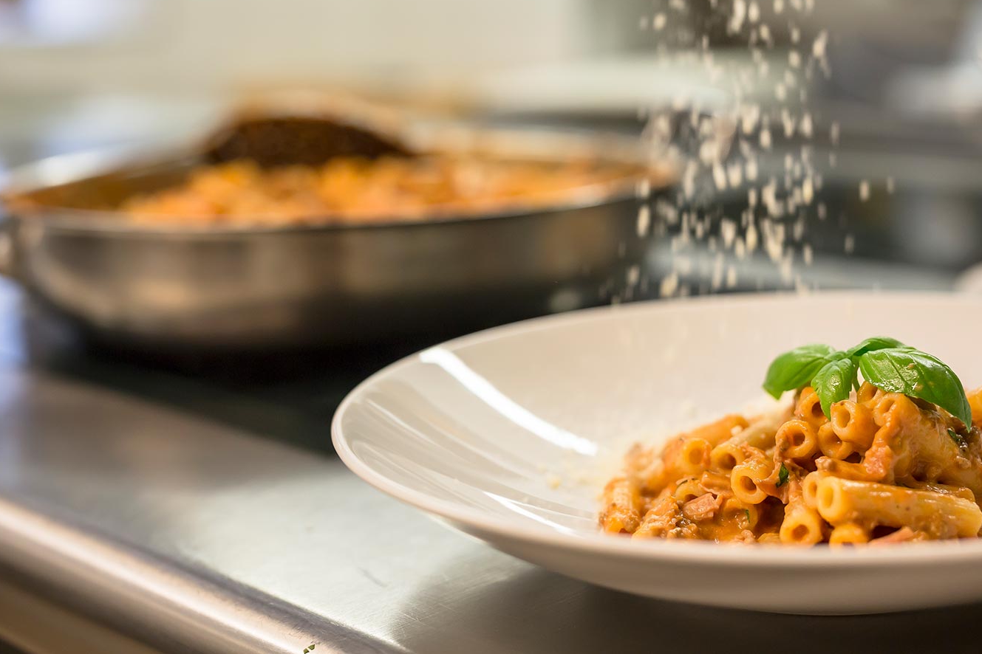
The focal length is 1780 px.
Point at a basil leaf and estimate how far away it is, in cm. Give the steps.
Position in the image: (917, 379)
Endpoints: (864, 354), (968, 401)
Size in the image = sqrt((968 - 864)^2 + (401 - 354)^2) = 114 px
True size ≈ 3.3 cm
Distance = focal length * true size / size in the image = 1780 * 3.3 / 114 = 51.5 cm
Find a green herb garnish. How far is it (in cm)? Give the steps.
Position in the image: (875, 369)
Endpoints: (768, 367), (962, 386)
Size in the image = sqrt((962 - 768)^2 + (386 - 367)^2) = 195 px
True size ≈ 5.7 cm
Distance = focal length * true size / size in the image = 1780 * 5.7 / 195 = 52.0 cm
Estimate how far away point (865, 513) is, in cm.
49.1
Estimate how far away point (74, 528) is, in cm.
63.8
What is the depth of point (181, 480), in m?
0.690
